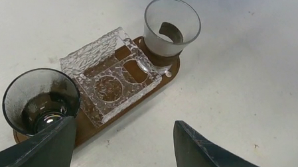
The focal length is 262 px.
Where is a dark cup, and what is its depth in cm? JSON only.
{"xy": [40, 102], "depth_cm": 33.6}
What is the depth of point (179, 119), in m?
0.455
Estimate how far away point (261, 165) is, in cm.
44.9
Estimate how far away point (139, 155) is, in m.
0.416
